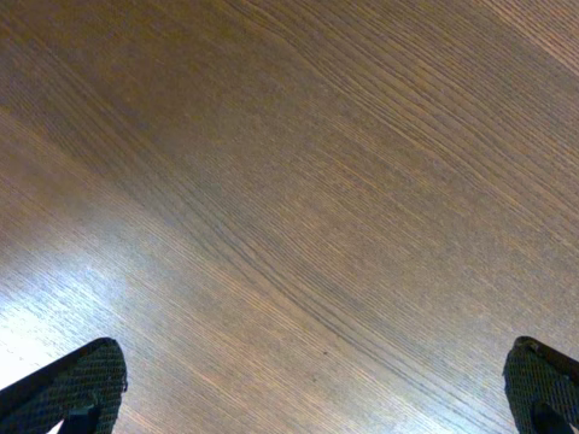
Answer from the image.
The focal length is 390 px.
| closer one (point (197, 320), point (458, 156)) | point (458, 156) |
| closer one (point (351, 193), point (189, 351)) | point (351, 193) |
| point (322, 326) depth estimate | 325 mm |
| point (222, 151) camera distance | 318 mm |
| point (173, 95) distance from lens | 319 mm |
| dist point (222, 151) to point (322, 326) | 165 mm |
